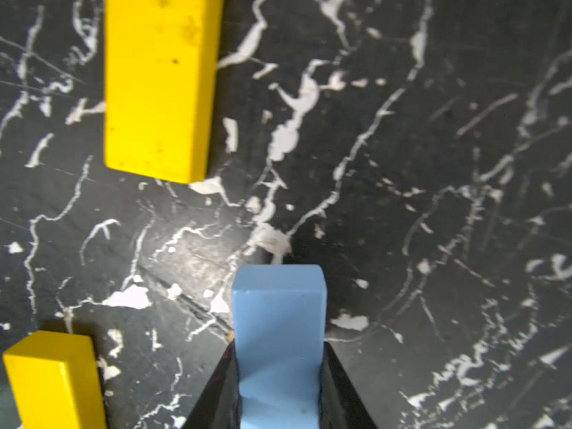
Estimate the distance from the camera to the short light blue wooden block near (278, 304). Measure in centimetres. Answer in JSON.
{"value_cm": 7.2}
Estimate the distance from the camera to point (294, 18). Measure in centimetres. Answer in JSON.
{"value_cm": 7.9}
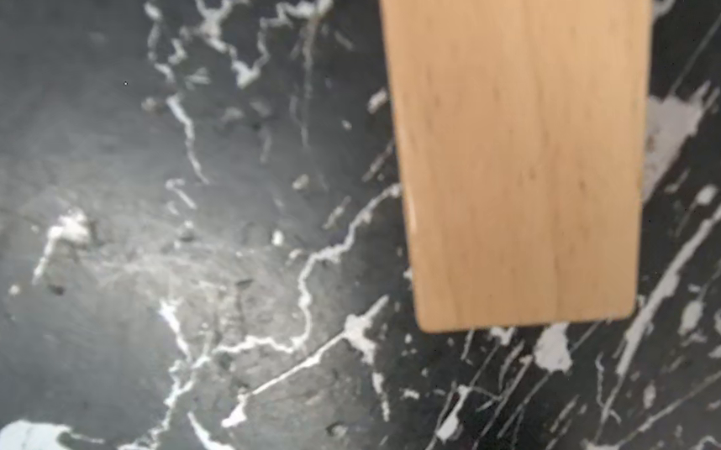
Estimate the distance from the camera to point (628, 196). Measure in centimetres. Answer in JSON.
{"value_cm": 6.5}
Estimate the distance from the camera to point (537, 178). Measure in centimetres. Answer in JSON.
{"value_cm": 6.7}
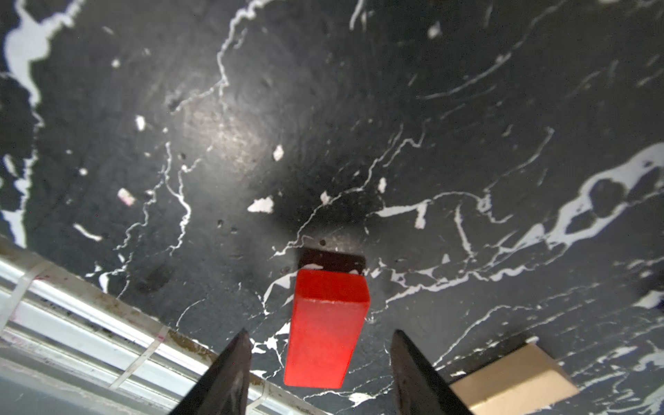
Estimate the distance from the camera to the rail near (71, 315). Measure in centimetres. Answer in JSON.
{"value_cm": 11.6}
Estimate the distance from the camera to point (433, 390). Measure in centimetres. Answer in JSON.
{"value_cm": 6.4}
